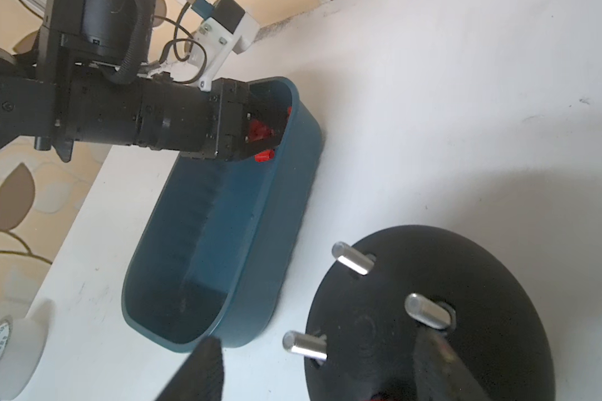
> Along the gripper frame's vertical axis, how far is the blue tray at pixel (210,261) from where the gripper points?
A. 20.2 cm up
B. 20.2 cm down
B
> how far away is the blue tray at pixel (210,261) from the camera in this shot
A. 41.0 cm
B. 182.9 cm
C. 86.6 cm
A
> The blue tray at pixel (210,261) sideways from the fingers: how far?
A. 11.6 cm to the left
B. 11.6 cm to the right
A
